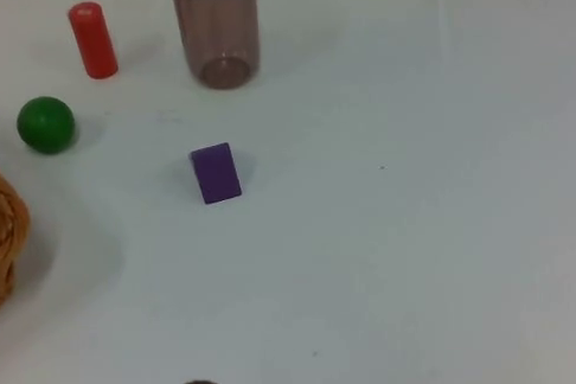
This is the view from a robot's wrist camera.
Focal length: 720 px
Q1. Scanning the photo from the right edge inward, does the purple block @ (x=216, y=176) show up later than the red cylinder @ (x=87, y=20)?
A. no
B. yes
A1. A

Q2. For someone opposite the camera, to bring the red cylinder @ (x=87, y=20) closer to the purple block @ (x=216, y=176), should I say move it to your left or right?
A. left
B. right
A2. A

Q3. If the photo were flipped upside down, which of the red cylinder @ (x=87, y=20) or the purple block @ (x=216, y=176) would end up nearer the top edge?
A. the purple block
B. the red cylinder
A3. A

